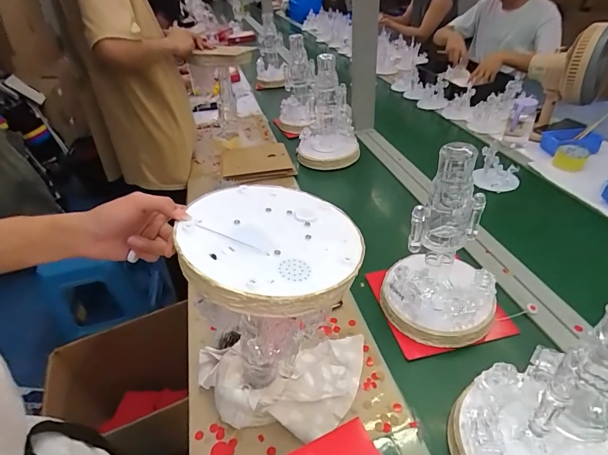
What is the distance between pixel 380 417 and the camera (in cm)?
57.2

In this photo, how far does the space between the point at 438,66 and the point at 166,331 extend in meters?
1.686

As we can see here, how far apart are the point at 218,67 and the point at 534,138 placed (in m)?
1.090

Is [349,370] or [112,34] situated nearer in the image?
[349,370]

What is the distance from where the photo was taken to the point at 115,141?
109.3 centimetres

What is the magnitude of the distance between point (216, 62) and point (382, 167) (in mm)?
657

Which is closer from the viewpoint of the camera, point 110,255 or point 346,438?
point 110,255

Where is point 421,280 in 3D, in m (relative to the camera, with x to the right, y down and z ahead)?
(0.203, 0.091, 0.631)

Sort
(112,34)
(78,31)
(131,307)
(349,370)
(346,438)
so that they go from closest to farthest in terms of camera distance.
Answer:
1. (346,438)
2. (349,370)
3. (112,34)
4. (78,31)
5. (131,307)

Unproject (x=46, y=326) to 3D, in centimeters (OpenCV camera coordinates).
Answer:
(-95.4, 36.8, 135.4)

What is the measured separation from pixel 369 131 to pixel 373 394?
1.032 meters

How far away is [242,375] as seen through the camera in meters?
0.577

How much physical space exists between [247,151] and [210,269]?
1045mm

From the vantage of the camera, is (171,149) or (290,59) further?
(290,59)

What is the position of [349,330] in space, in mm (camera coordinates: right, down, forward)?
(88, 199, 701)

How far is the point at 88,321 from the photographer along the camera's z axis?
177.0 cm

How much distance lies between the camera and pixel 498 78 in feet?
4.904

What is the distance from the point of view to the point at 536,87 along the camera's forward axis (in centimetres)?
126.9

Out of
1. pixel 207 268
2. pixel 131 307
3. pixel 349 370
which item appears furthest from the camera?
pixel 131 307

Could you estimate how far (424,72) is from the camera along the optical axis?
5.939ft

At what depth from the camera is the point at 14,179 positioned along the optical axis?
1784 mm

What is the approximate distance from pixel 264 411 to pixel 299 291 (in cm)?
31.2

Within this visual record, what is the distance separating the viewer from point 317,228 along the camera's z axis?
0.446 m
